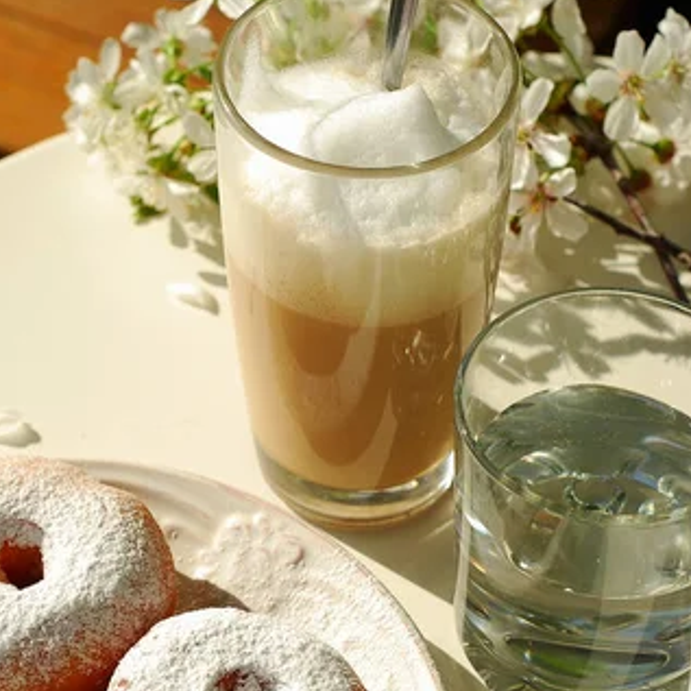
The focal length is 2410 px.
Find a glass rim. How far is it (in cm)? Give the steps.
Position in the image: (343, 166)
Edge pixels: (214, 77), (517, 94)
Span in the image = sqrt((517 - 214)^2 + (94 - 77)^2) = 303 px
Physical span: about 8.1 cm
Distance = focal length * physical span / span in the image = 2410 * 8.1 / 303 = 64.4 cm
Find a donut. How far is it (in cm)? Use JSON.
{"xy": [20, 587], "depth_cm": 66.2}
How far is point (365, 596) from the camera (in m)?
0.651
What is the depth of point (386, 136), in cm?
62.9
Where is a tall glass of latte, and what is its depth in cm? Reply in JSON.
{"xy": [358, 236], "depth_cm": 62.9}
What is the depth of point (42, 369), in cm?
74.9
